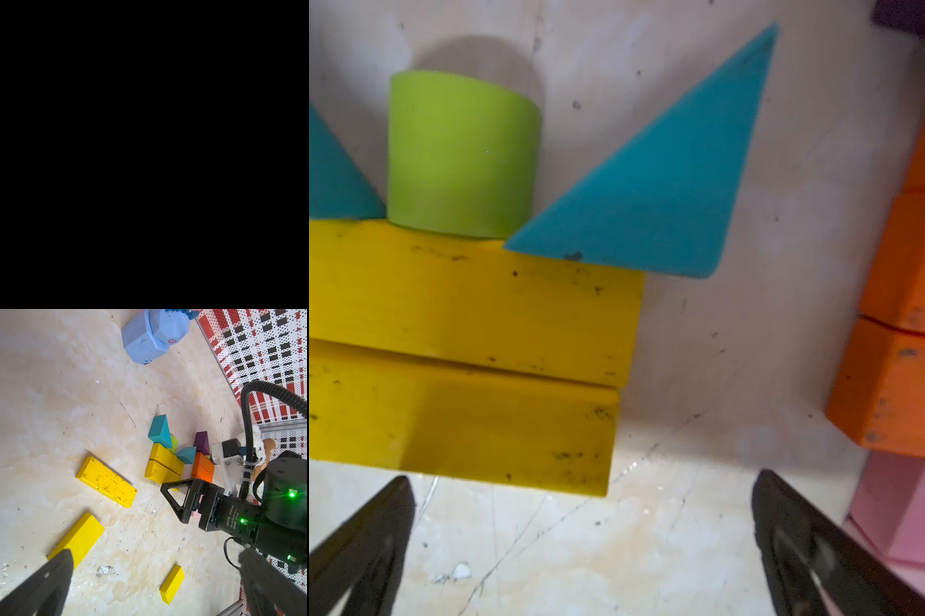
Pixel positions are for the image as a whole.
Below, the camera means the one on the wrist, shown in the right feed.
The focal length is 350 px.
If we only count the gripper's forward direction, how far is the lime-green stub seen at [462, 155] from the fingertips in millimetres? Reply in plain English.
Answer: 18 mm forward.
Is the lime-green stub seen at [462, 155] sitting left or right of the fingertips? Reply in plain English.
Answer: Left, that's it.
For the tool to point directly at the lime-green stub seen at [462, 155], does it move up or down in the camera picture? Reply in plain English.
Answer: Move up in the image.
